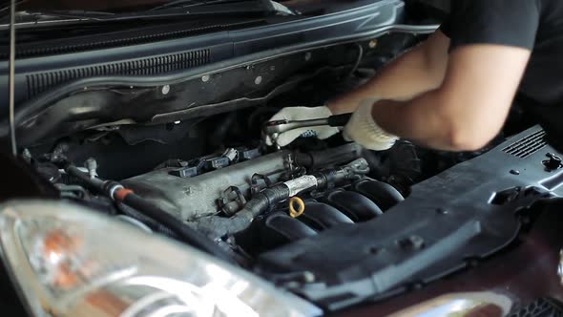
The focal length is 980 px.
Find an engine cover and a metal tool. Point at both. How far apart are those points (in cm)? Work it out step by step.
Engine cover: at (204, 185), depth ≈ 216.2 cm
Metal tool: at (299, 124), depth ≈ 236.1 cm
Offset across the image ≈ 25.6 cm
Depth offset = 236.1 - 216.2 = 19.9 cm
Total distance = √(offset across the image² + depth offset²) = √(25.6² + 19.9²) = 32.4 cm
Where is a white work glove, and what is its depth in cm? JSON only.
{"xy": [302, 131], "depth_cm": 239.2}
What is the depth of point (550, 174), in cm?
226.8
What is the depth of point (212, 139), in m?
2.464
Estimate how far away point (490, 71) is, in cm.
191.2
